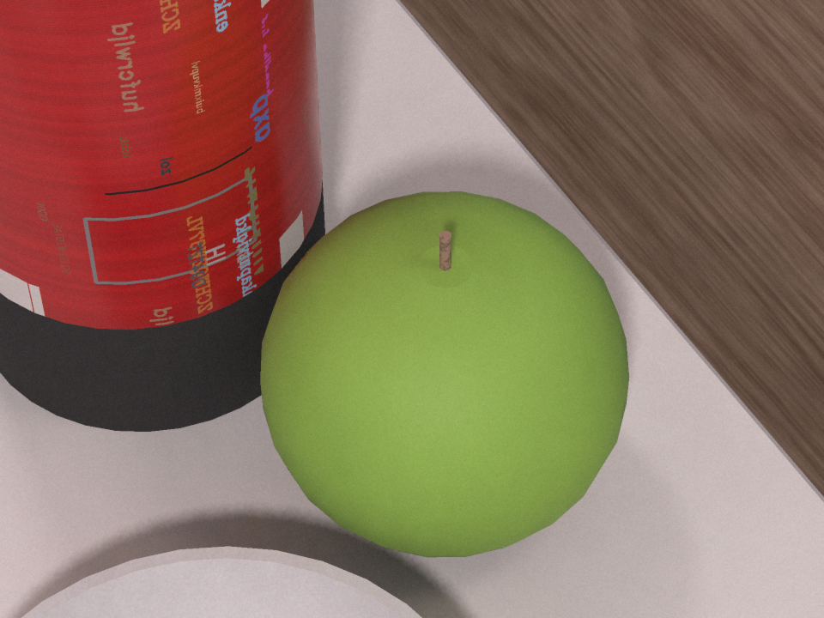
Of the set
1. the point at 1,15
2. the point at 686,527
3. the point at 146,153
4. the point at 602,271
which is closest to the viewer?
the point at 1,15

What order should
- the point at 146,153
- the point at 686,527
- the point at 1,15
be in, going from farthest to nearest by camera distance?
the point at 686,527
the point at 146,153
the point at 1,15

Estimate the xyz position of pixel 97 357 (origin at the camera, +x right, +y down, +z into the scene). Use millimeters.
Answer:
(-72, 11, 542)

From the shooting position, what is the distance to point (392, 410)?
48.9 centimetres

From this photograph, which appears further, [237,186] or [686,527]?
[686,527]

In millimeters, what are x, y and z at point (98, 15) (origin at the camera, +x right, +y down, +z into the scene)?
(-60, -57, 455)

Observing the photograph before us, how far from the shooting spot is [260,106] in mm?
498

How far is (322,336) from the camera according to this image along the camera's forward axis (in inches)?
19.59

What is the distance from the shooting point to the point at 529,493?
499 millimetres

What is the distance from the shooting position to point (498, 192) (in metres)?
0.610

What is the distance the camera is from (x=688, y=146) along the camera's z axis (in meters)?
1.878

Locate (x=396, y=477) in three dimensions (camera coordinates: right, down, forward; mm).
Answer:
(-3, 35, 494)

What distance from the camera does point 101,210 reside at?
0.500 m

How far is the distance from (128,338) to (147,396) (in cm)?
2.3

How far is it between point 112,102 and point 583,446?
123 mm

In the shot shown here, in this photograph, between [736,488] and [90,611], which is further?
[736,488]

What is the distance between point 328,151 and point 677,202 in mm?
1244

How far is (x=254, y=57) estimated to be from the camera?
0.486 m

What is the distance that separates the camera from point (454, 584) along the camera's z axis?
1.762ft

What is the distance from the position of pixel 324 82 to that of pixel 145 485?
0.136 metres

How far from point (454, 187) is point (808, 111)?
4.370ft

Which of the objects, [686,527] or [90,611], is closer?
[90,611]

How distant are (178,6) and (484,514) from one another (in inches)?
4.93
